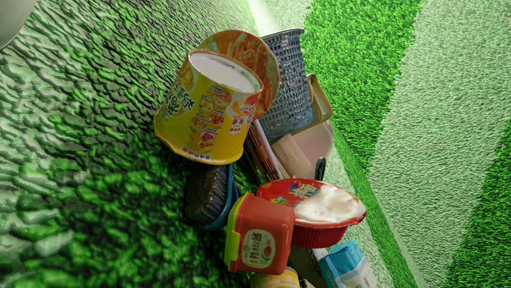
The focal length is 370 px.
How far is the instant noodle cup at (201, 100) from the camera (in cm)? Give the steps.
Opposite edges: (223, 54), (190, 159)
True size across the line of sight: about 15.1 cm
Size in pixels = sqrt((223 - 190)^2 + (159 - 54)^2) = 110 px
Distance from the camera = focal length * true size / size in pixels = 370 * 15.1 / 110 = 50.8 cm
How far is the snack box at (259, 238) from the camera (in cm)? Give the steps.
Opposite edges: (253, 193), (253, 272)
True size across the line of sight: about 10.2 cm
Size in pixels = 272 - 193 = 79 px
Distance from the camera = focal length * true size / size in pixels = 370 * 10.2 / 79 = 47.8 cm
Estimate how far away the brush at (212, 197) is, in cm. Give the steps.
Opposite edges: (209, 165), (209, 231)
True size across the line of sight: about 9.2 cm
Size in pixels = 231 - 165 = 66 px
Distance from the camera = focal length * true size / size in pixels = 370 * 9.2 / 66 = 51.6 cm
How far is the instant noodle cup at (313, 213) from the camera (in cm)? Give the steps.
Opposite edges: (256, 196), (357, 197)
True size across the line of sight: about 18.1 cm
Size in pixels = sqrt((357 - 256)^2 + (197 - 196)^2) = 101 px
Distance from the camera = focal length * true size / size in pixels = 370 * 18.1 / 101 = 66.3 cm
